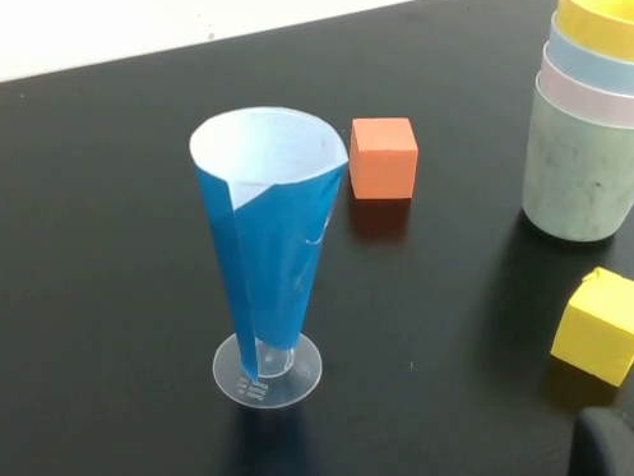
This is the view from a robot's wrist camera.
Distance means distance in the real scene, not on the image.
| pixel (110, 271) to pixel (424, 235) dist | 185 mm |
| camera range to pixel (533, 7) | 784 mm |
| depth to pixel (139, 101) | 588 mm |
